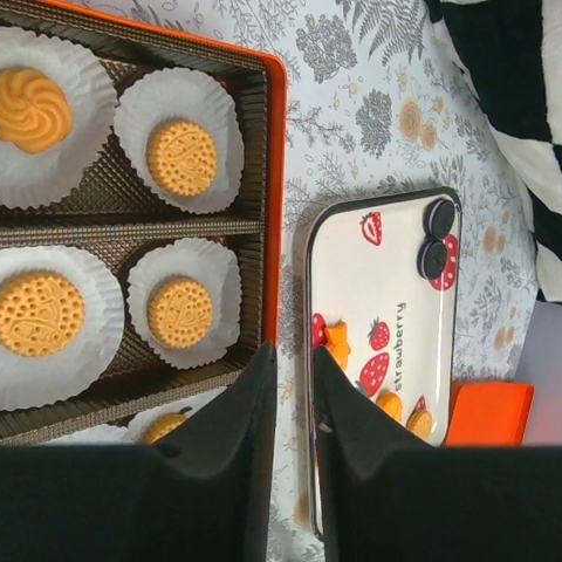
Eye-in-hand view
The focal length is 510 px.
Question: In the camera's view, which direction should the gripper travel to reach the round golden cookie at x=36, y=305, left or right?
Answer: Left.

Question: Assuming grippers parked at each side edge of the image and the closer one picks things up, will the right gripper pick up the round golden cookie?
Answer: No.

